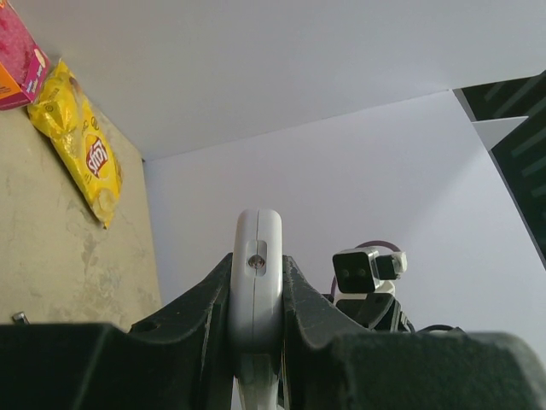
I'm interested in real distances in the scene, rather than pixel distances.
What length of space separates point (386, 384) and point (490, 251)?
96.5cm

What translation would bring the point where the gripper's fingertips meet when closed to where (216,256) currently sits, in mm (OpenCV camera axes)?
(-150, 100, 699)

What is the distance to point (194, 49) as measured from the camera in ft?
1.999

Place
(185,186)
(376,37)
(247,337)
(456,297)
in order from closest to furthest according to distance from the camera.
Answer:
(247,337)
(376,37)
(456,297)
(185,186)

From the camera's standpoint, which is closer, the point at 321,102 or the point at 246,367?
the point at 246,367

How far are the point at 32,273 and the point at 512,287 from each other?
3.169 feet

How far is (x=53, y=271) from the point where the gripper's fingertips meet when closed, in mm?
403

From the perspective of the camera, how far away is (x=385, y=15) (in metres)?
0.650

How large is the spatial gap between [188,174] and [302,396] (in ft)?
2.975

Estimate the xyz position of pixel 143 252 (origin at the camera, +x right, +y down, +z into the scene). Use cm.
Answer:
(-30.3, 10.1, 74.5)

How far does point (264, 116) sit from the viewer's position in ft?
2.872

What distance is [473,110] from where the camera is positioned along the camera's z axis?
258.2 centimetres

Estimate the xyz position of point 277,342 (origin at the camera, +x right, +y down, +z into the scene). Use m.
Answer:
(0.000, 0.040, 0.097)

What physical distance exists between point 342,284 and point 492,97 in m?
2.663

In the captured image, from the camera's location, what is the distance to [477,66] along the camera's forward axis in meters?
0.902

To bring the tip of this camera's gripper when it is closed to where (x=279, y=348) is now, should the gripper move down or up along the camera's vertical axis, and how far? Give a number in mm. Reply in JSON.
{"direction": "down", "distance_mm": 17}

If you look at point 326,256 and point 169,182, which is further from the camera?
point 169,182

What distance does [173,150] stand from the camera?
92.0cm

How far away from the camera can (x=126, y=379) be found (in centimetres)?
4.3

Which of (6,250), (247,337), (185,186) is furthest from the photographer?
(185,186)

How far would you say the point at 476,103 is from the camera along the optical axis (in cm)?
252.5

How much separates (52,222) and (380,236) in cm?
70.1

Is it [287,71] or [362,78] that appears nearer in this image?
[287,71]

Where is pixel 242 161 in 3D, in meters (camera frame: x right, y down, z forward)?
(-0.100, -0.130, 0.932)

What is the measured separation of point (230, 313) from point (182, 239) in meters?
0.800

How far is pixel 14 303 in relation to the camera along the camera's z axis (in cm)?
35.5

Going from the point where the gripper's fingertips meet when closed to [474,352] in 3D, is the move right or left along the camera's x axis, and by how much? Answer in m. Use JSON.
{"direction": "right", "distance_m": 0.027}
